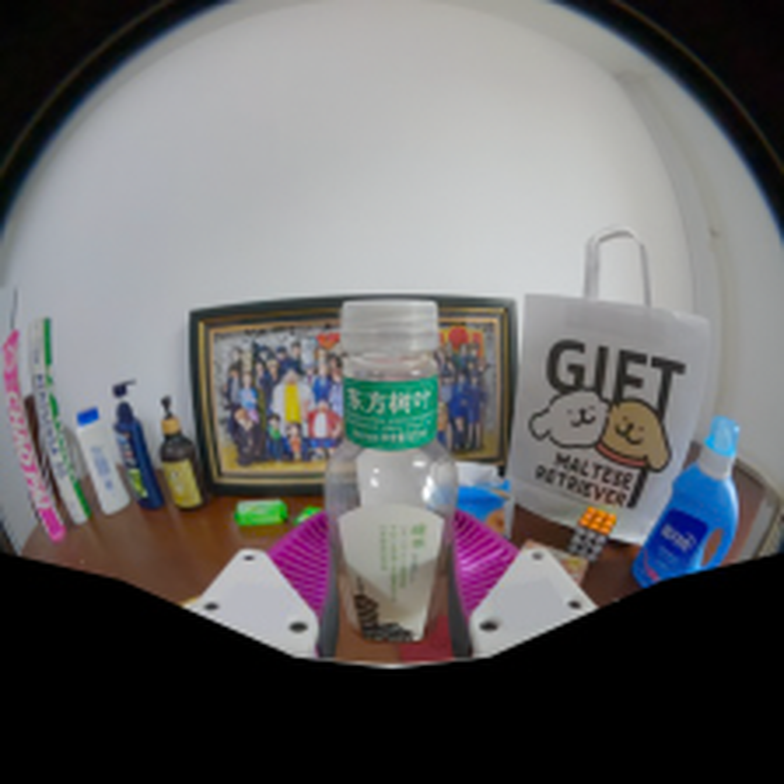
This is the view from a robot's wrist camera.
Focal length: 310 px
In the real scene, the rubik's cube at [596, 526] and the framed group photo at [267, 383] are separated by twenty-two inches, point to point.
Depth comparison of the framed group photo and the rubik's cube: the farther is the framed group photo.
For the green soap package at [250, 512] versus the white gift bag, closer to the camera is the white gift bag.
